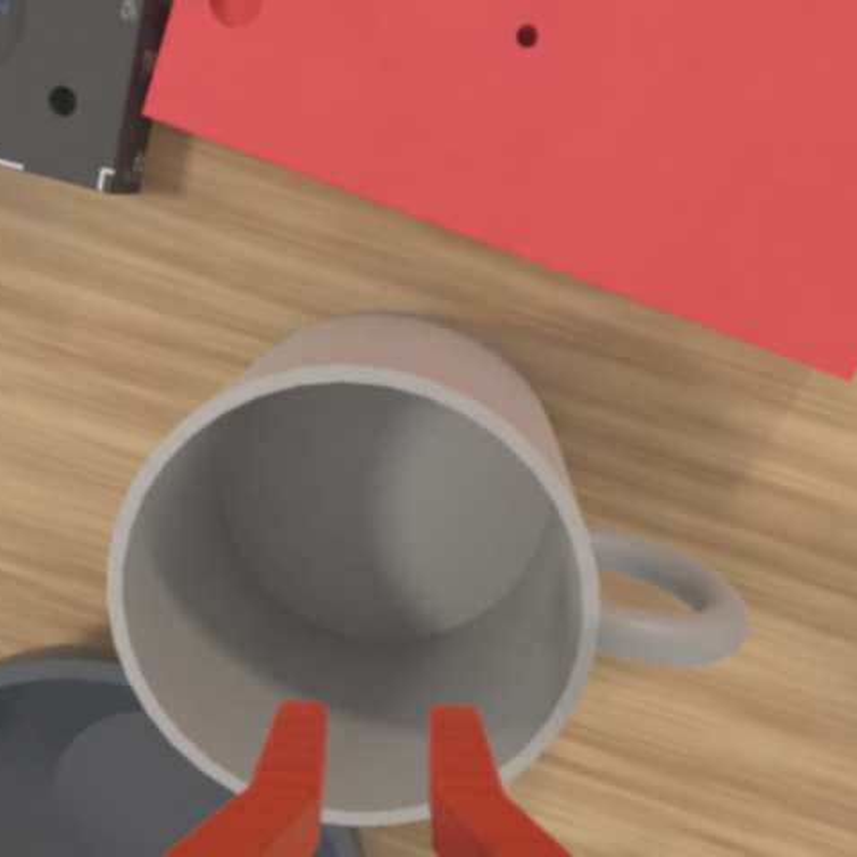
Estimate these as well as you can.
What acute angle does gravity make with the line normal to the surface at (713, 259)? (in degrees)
0
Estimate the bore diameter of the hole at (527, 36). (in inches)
0.2
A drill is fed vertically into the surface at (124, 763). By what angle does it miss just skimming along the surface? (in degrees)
90
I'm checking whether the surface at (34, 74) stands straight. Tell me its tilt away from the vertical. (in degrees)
90
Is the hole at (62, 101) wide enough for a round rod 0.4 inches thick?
No.
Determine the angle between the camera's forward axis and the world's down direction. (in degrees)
14
